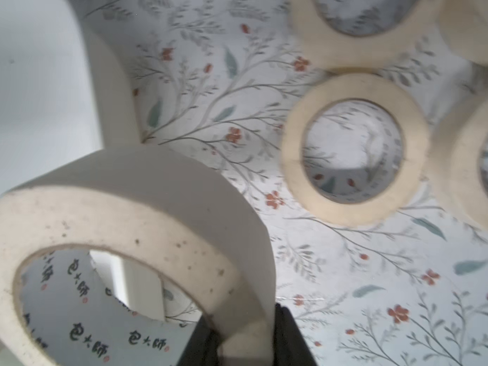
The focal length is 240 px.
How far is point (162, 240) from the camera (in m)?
0.067
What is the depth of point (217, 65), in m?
0.243
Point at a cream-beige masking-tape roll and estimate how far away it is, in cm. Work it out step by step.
Location: (366, 87)
Edges: (283, 132), (422, 166)
Apparent size = √((422 - 283)² + (166 - 132)²) = 143 px
Actual size ≈ 11.3 cm
Distance from the camera = focal length · actual size / apparent size = 240 · 11.3 / 143 = 19.0 cm
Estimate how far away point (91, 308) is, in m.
0.120
